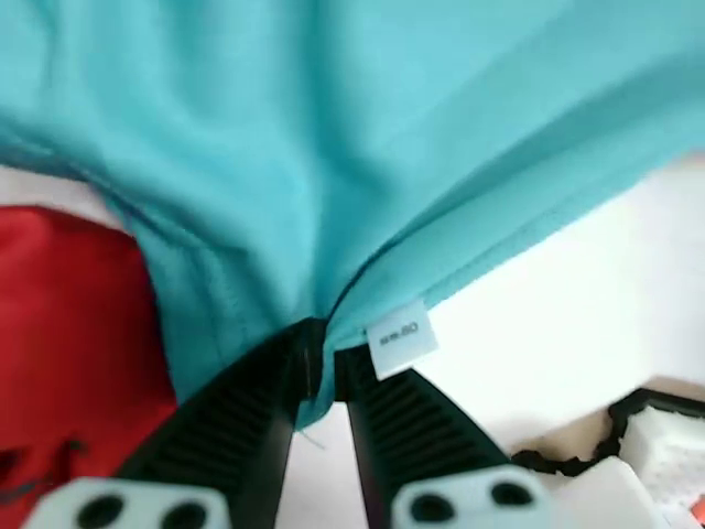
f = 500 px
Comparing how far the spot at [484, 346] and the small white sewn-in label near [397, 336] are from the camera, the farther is the spot at [484, 346].
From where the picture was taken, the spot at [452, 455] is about 8.5 cm away.
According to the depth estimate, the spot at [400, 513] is 7.2 cm from the camera.
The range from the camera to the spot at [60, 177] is 12.7 cm.
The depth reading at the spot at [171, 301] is 13.3 cm.
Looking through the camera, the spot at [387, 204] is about 12.5 cm away.
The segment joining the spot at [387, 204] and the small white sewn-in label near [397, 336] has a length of 3.3 cm.
